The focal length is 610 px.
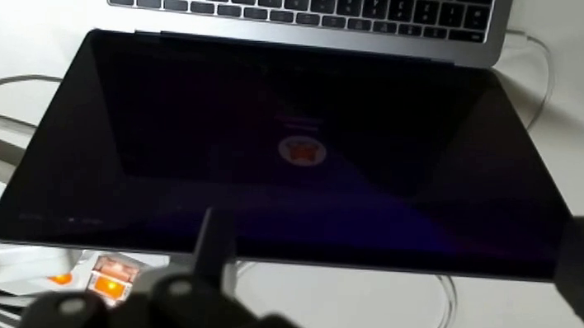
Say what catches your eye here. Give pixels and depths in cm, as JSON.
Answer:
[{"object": "laptop", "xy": [292, 113], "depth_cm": 38.5}]

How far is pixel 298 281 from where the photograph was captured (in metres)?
0.524

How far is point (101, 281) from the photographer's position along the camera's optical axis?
460 millimetres

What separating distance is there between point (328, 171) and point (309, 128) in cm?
4.0

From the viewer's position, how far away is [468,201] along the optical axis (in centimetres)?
33.8

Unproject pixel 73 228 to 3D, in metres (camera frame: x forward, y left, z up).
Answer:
(0.286, 0.103, -0.031)

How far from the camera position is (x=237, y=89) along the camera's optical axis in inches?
15.66

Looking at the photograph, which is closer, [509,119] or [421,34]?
[509,119]

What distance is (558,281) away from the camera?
0.159m

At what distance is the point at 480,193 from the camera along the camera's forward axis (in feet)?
1.128

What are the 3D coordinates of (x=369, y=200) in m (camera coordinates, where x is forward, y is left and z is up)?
(0.328, -0.042, -0.020)

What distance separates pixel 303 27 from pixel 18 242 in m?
0.251

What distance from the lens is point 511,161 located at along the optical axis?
1.221 ft

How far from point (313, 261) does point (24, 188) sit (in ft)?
0.489

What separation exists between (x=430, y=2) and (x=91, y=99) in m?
0.246

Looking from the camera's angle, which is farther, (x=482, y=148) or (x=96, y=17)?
(x=96, y=17)

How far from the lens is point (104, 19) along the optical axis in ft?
1.422

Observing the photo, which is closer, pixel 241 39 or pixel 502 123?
pixel 502 123
